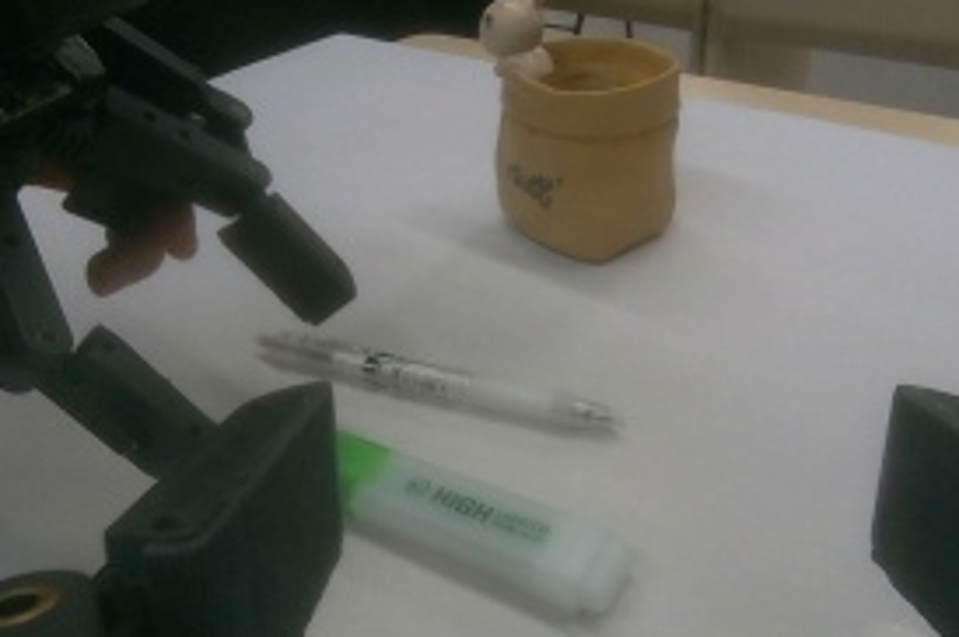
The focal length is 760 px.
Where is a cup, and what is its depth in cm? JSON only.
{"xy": [586, 131], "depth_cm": 30.0}
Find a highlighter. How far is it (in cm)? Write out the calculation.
Pixel: (491, 533)
Endpoints: (457, 571), (493, 484)
Size in pixels = √((493 - 457)² + (571 - 484)²) = 94 px
True size ≈ 2.7 cm
Distance = focal length · true size / size in pixels = 760 · 2.7 / 94 = 21.8 cm
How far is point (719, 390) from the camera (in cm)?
26.9
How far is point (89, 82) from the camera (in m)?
0.188
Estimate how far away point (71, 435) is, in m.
0.271
